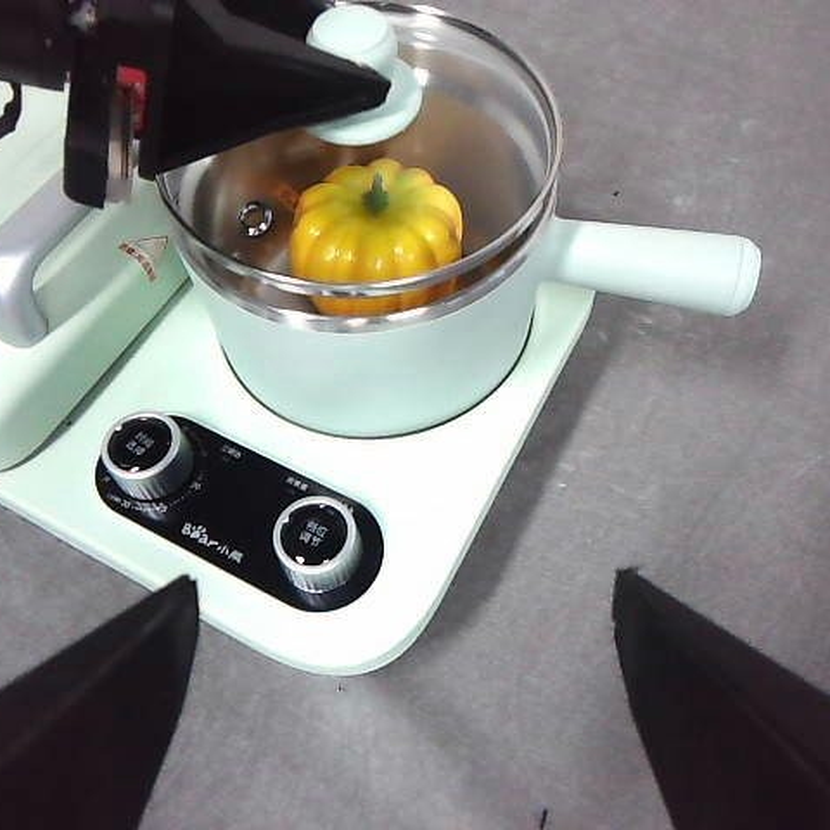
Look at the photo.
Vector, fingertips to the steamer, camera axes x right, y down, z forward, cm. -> (-1.3, -4.5, 17.9)
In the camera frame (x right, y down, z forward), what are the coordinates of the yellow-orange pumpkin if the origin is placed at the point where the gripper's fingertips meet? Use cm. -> (-1.3, -10.7, 21.4)
